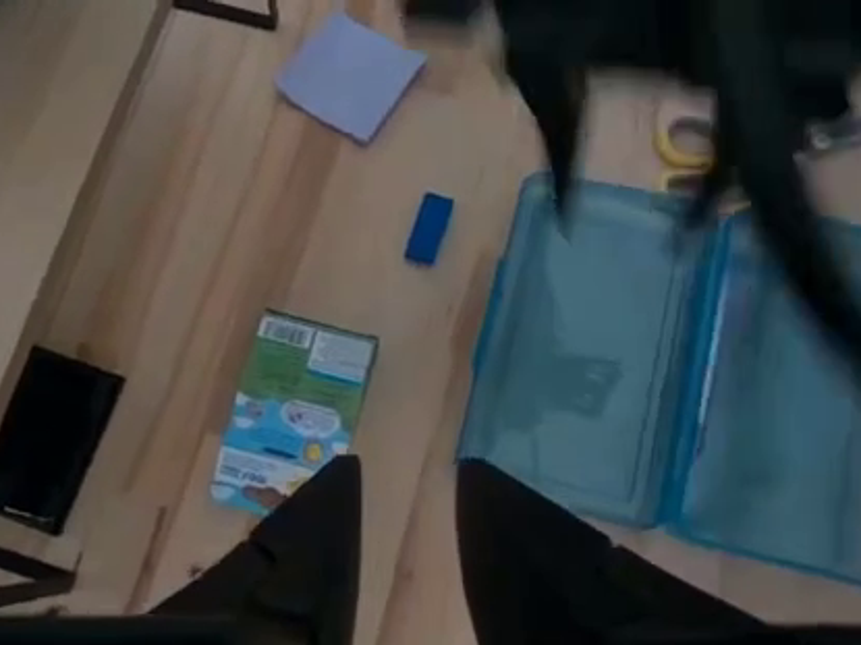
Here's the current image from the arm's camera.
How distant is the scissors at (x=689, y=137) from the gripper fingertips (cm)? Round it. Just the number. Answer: 44
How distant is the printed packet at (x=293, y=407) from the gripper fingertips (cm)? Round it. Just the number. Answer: 28
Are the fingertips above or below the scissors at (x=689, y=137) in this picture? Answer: below
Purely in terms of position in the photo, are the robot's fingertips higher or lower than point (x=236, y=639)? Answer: higher
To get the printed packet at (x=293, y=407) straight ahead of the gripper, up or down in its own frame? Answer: down
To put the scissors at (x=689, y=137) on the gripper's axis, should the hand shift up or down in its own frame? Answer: up
